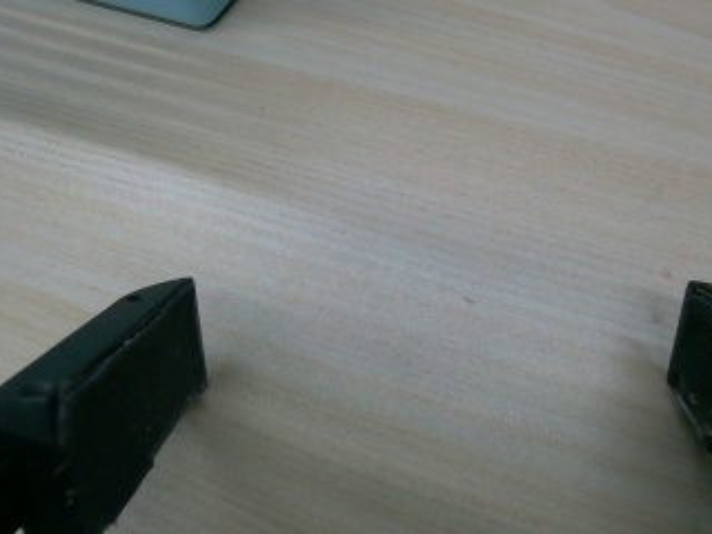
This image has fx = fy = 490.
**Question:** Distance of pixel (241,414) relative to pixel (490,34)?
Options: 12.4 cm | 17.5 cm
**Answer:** 12.4 cm

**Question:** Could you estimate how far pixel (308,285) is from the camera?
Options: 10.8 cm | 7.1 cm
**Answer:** 10.8 cm

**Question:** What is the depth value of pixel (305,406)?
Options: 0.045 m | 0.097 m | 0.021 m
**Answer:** 0.097 m

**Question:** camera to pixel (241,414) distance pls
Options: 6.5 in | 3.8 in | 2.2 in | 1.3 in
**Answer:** 3.8 in

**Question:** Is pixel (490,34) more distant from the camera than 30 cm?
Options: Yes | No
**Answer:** No

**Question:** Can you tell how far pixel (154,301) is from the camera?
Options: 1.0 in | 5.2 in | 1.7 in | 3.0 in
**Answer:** 3.0 in

